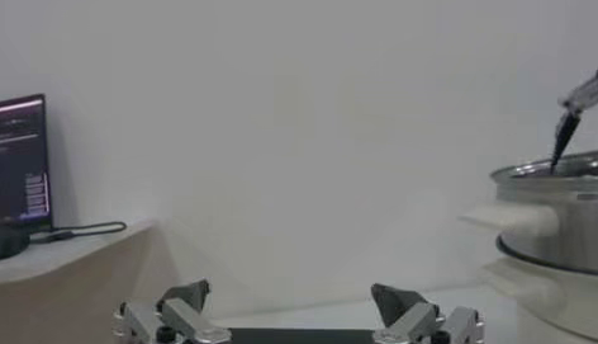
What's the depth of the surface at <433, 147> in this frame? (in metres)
0.730 metres.
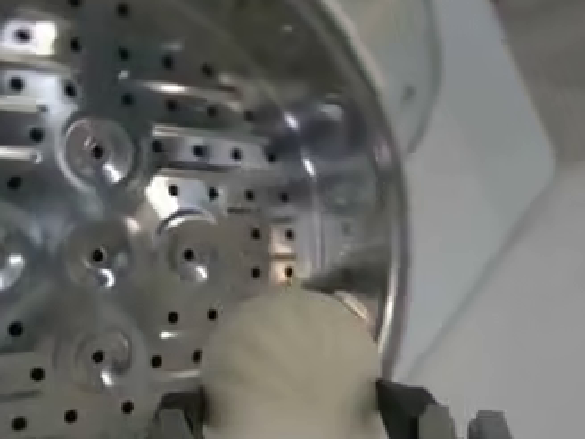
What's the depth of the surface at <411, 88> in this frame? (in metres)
0.637 metres.
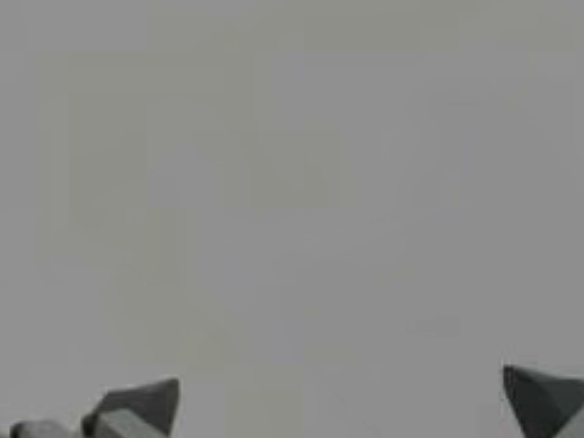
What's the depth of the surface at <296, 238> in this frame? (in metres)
0.637 metres.
